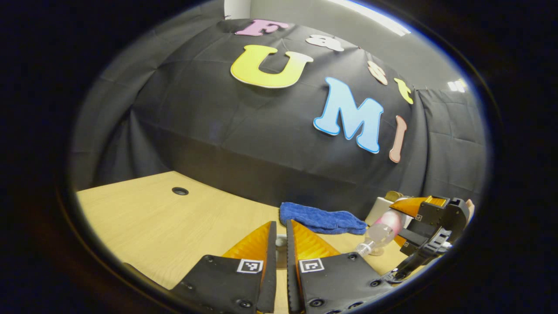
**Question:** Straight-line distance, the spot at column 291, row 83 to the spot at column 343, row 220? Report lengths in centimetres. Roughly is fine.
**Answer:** 66 centimetres.

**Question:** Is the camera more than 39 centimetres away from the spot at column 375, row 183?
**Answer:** Yes.

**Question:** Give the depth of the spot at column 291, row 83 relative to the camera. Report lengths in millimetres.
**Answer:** 491 millimetres.

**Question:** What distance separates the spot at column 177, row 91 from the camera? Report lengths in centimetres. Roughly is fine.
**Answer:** 43 centimetres.

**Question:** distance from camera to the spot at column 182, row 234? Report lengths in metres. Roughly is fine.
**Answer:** 0.18 metres.

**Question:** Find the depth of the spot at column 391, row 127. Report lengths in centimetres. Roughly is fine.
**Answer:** 57 centimetres.

